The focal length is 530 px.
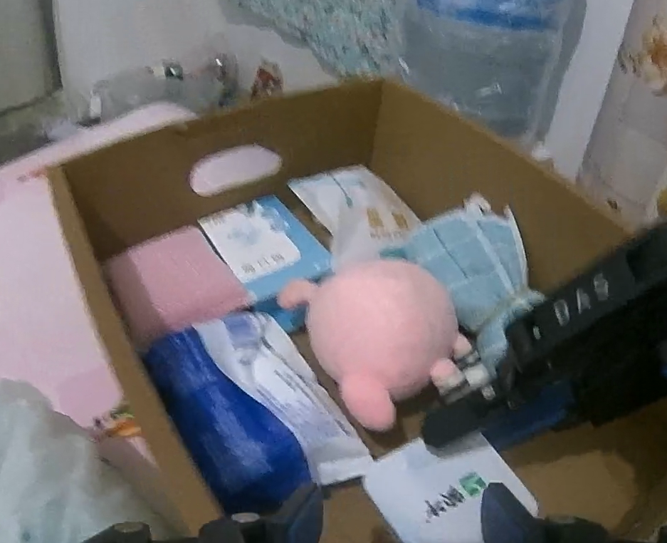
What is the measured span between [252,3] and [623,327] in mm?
1706

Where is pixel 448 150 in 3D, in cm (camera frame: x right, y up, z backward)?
(8.4, 9.2, -38.6)

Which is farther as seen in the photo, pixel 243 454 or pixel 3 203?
pixel 3 203

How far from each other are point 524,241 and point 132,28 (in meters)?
2.007

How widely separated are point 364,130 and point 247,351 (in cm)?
24.4

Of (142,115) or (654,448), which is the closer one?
(654,448)

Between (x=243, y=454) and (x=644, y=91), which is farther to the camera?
(x=644, y=91)

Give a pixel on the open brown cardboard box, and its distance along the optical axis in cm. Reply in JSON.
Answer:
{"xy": [97, 319], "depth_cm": 22.0}

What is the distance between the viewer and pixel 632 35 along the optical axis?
547 mm

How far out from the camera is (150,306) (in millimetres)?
346

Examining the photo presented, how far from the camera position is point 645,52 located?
0.531 meters

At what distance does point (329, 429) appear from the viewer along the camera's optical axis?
256 millimetres

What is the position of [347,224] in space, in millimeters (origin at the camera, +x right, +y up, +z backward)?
(10, 35, -395)

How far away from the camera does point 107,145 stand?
342mm

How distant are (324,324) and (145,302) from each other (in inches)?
5.65

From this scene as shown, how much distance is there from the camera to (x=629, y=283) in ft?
0.491

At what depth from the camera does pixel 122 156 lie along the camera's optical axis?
353 millimetres

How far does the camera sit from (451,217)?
34.8cm
